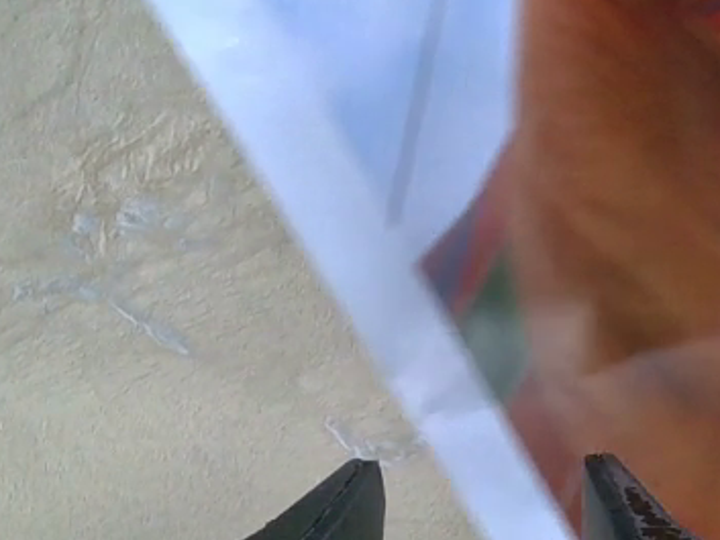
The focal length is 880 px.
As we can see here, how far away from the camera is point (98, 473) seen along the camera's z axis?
20.7 cm

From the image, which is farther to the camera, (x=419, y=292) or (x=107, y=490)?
(x=107, y=490)

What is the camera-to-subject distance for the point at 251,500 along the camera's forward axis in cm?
20.1

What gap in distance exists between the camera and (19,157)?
0.17m

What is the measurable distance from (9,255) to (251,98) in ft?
0.20

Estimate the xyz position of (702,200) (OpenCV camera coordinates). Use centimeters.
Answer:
(5.6, -1.2, 13.8)

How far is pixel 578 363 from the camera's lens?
6.35 inches

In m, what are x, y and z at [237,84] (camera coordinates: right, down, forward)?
(-0.020, -0.031, 0.156)

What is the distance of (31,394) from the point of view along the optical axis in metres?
0.20

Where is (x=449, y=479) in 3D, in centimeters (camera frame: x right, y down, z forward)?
(2.0, 4.5, 18.7)

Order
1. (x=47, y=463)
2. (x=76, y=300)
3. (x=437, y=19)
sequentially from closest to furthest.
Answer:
(x=437, y=19), (x=76, y=300), (x=47, y=463)

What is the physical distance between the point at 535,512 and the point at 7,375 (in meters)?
0.12

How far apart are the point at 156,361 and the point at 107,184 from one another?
0.126 feet

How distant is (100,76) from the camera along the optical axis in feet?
0.53

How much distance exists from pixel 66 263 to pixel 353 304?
0.06 m

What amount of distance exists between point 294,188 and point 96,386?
6.6 cm

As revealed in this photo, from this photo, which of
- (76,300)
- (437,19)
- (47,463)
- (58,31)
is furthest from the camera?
(47,463)

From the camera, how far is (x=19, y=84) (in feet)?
0.55

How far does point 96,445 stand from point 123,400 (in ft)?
0.05

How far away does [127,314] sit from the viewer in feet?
0.60

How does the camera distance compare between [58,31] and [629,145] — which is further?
[58,31]

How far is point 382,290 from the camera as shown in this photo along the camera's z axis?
0.17 m

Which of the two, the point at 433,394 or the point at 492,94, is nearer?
the point at 492,94
